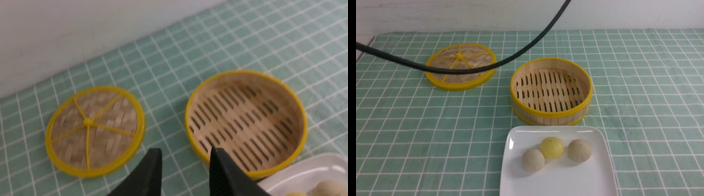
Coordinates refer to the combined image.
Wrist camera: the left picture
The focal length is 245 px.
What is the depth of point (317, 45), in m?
0.596
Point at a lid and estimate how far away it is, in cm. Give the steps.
Location: (94, 130)
Edges: (46, 151), (143, 112)
Apparent size = √((143 - 46)² + (151 - 112)²) = 105 px
Actual size ≈ 22.2 cm
Distance from the camera = focal length × actual size / apparent size = 245 × 22.2 / 105 = 51.8 cm
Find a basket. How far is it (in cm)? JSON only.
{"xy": [296, 109], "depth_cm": 46.5}
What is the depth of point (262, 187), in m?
0.442
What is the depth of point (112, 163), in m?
0.503
